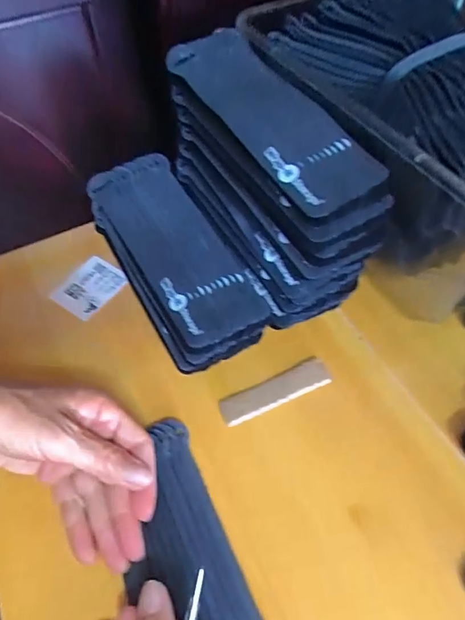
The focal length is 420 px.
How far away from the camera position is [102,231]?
41.7 centimetres

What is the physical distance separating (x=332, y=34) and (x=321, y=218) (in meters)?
0.153

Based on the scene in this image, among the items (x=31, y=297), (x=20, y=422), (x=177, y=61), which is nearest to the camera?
(x=20, y=422)

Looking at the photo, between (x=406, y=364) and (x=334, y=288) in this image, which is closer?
(x=334, y=288)

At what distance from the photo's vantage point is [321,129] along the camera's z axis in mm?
316

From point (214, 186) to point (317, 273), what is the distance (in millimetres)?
136

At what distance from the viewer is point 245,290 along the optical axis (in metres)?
0.330

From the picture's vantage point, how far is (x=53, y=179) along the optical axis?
484mm

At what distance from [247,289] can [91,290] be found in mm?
152

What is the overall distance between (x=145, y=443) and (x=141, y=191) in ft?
0.803

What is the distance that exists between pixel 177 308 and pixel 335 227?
0.124 meters

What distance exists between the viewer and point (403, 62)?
0.291 m

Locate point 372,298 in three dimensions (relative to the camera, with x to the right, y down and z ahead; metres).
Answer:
(0.119, -0.010, 0.356)

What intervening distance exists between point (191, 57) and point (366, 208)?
8.02 inches

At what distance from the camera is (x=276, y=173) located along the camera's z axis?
27.9cm

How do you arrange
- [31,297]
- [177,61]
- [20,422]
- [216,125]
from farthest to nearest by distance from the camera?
[31,297], [177,61], [216,125], [20,422]

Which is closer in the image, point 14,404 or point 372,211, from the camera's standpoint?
point 14,404

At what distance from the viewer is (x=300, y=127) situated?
0.317 metres

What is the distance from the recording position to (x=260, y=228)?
332mm

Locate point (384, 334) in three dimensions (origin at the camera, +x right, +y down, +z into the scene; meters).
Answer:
(0.132, 0.021, 0.368)

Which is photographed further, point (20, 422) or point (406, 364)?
point (406, 364)

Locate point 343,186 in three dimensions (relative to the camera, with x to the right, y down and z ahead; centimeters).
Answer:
(6.9, -7.7, 26.3)

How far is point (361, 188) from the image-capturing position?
0.866 feet
